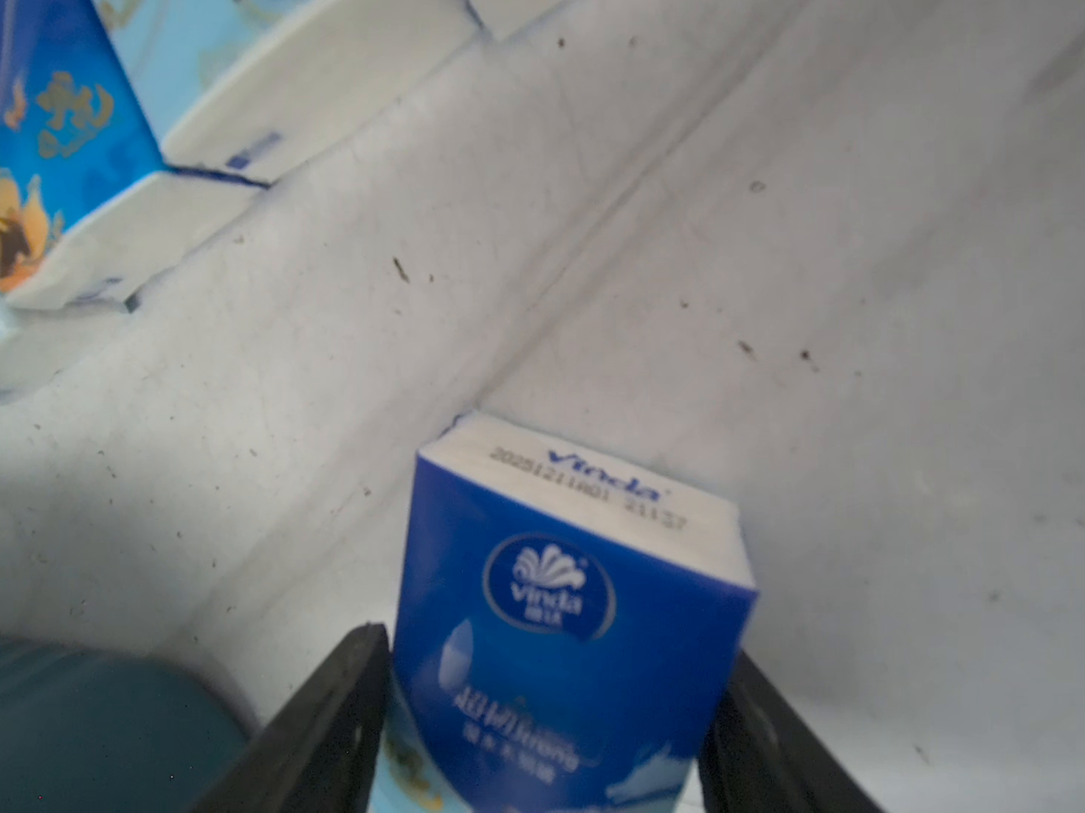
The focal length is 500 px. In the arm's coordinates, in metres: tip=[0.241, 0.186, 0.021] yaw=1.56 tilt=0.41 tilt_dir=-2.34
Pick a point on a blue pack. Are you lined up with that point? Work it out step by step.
Blue pack: at (570, 603)
Going straight down, the gripper lands at: (542, 654)
Gap right in the image ≈ 0.010 m
Gap up in the image ≈ 0.023 m
Image right, in the arm's axes = (cos(yaw), sin(yaw)) = (cos(1.56), sin(1.56)) = (0.011, 1.000)
Image up, in the arm's axes = (-sin(yaw), cos(yaw)) = (-1.000, 0.011)
Move = gap right × image right + gap up × image up = 0.010 × (0.011, 1.000) + 0.023 × (-1.000, 0.011) = (-0.023, 0.010) m
Goal = tip + move = (0.241, 0.186) + (-0.023, 0.010) = (0.218, 0.196) m
Length of the move = √((-0.023)² + 0.010²) = 0.025 m
Lined up (within 0.02 m)? 0.025 ≥ 0.02, so no
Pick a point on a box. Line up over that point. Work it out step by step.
Box: at (1, 716)
Going straight down, the gripper lands at: (542, 654)
Gap right in the image ≈ -0.128 m
Gap up in the image ≈ -0.031 m
Image right, in the arm's axes = (cos(yaw), sin(yaw)) = (cos(1.56), sin(1.56)) = (0.011, 1.000)
Image up, in the arm's axes = (-sin(yaw), cos(yaw)) = (-1.000, 0.011)
Move = gap right × image right + gap up × image up = -0.128 × (0.011, 1.000) + (-0.031) × (-1.000, 0.011) = (0.030, -0.128) m
Goal = tip + move = (0.241, 0.186) + (0.030, -0.128) = (0.271, 0.058) m
Length of the move = √(0.030² + (-0.128)²) = 0.131 m
Lined up before the move (within 0.02 m)? 0.131 ≥ 0.02, so no
